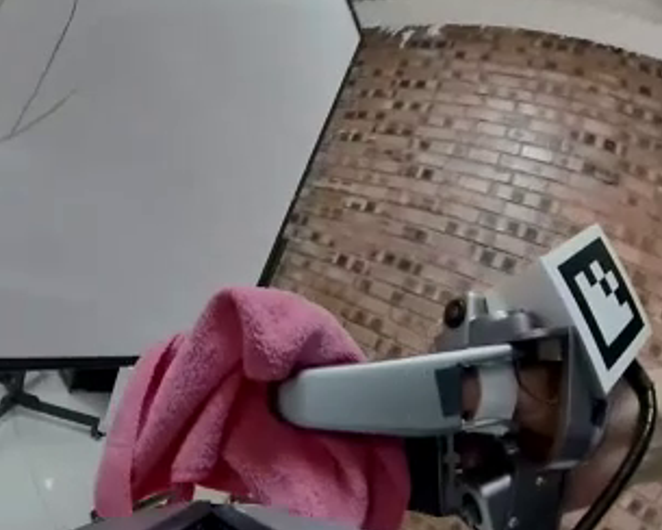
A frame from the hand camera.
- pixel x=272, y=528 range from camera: 7.0 centimeters
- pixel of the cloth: x=233, y=420
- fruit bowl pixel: not visible
